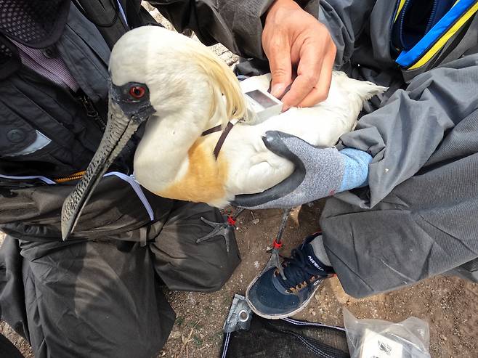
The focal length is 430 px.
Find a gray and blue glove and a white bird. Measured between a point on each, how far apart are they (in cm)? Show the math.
Gray and blue glove: at (309, 173), depth ≈ 60.4 cm
White bird: at (195, 109), depth ≈ 55.5 cm
Gap in the image plane ≈ 17.5 cm
Depth gap = 60.4 − 55.5 = 4.9 cm
Total distance = √(gap in the image plane² + depth gap²) = √(17.5² + 4.9²) = 18.2 cm
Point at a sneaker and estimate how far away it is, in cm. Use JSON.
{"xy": [290, 288], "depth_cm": 84.8}
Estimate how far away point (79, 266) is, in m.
0.754
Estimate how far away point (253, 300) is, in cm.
84.5
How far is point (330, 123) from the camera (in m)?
0.683
